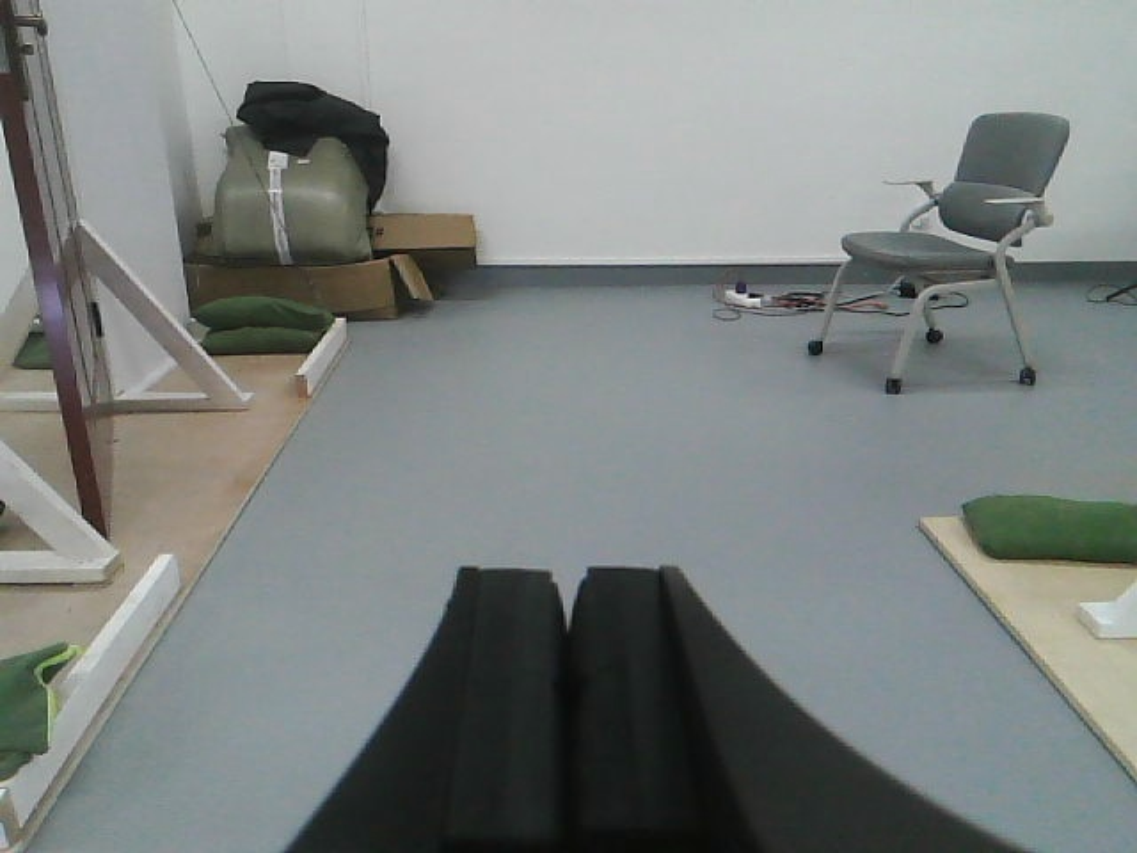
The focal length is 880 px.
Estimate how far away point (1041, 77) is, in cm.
388.3
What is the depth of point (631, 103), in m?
3.871
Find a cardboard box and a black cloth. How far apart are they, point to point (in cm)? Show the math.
Cardboard box: at (439, 240), depth: about 375.3 cm
Black cloth: at (286, 114), depth: about 355.2 cm
Difference in the image plane: about 74.3 cm
Depth difference = 375.3 - 355.2 = 20.1 cm
Straight-line distance = sqrt(difference in the image plane^2 + depth difference^2) = sqrt(74.3^2 + 20.1^2) = 77.0 cm
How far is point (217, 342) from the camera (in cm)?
310.2
